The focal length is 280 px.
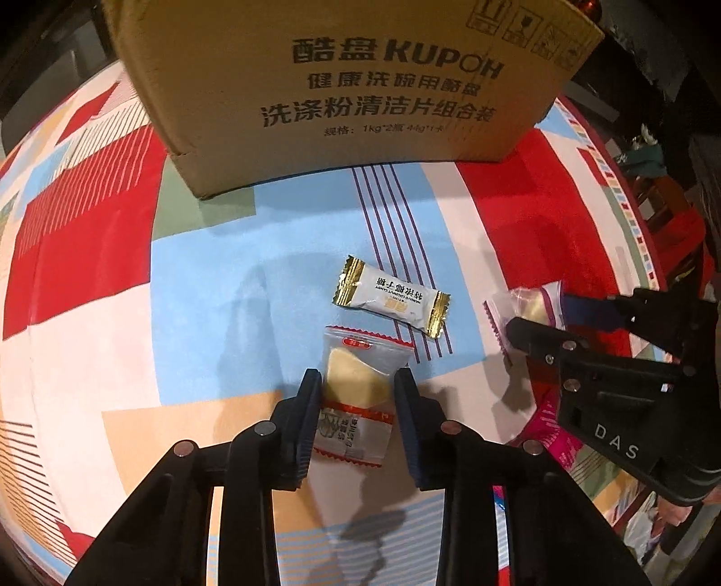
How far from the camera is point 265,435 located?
0.239ft

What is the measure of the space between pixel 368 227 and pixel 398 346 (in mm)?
71

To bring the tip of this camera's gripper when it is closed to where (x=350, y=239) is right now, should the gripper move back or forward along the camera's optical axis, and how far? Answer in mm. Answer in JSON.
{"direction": "forward", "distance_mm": 22}

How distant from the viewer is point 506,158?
0.627 ft

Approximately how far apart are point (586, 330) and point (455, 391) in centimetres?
11.9

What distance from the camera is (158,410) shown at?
0.383 feet

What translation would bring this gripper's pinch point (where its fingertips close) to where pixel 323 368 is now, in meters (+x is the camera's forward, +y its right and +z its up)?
(0.002, -0.016, 0.005)

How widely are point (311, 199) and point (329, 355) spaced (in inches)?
3.68

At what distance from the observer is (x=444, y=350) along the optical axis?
14.5cm

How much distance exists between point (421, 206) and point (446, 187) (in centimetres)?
2.9

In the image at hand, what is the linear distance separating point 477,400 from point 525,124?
18.6 centimetres

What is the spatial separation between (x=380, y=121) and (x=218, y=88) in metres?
0.09

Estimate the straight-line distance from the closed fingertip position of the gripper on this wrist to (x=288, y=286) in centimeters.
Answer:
5.9

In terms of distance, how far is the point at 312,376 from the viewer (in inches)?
4.41

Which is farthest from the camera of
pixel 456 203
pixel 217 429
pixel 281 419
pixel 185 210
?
pixel 456 203

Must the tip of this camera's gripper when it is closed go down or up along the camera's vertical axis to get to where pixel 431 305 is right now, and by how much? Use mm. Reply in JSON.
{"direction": "up", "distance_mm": 35}

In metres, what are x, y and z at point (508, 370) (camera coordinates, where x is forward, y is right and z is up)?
(0.147, 0.092, -0.038)

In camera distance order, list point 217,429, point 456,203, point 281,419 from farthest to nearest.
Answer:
point 456,203, point 217,429, point 281,419

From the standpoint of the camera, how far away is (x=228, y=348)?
0.13 meters

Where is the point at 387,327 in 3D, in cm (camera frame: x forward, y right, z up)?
(14.4, 1.6, -1.1)

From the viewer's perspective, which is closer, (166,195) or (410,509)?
(410,509)

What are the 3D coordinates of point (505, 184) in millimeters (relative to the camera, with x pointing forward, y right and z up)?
(182, 117, 97)

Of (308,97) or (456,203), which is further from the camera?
(456,203)

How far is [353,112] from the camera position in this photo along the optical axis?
0.12m

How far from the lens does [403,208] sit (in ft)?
0.53

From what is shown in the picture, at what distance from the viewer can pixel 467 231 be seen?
0.541 feet
